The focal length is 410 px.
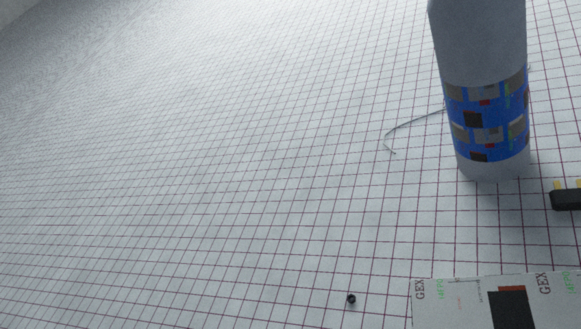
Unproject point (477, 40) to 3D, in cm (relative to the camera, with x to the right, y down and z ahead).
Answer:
(17.6, -11.7, 38.6)

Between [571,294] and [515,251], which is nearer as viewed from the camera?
[571,294]

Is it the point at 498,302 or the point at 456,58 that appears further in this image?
the point at 456,58

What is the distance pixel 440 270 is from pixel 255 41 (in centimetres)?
84.2

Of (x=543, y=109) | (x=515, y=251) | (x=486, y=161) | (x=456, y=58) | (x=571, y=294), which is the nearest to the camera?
(x=571, y=294)

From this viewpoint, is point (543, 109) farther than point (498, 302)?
Yes

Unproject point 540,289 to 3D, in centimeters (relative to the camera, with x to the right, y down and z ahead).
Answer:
(19.9, 9.9, 32.6)

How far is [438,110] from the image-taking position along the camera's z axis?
0.645 meters

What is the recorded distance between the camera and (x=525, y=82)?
17.11 inches

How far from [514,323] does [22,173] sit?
4.030 feet

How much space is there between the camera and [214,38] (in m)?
1.266

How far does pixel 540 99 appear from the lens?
22.90 inches

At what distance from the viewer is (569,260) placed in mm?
421

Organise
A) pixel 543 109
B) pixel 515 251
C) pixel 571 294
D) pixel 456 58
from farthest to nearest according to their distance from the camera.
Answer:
1. pixel 543 109
2. pixel 515 251
3. pixel 456 58
4. pixel 571 294

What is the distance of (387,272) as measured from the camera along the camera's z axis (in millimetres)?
492

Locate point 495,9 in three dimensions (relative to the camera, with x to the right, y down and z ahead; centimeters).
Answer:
(18.3, -13.8, 36.6)

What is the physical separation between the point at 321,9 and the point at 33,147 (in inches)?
37.03

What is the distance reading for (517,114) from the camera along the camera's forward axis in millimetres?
449

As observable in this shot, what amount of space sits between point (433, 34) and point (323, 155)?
0.995 feet

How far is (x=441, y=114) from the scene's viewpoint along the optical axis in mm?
641

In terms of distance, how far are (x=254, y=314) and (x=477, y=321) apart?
0.939 feet

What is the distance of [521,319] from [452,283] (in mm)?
57

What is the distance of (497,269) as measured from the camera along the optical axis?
0.443m
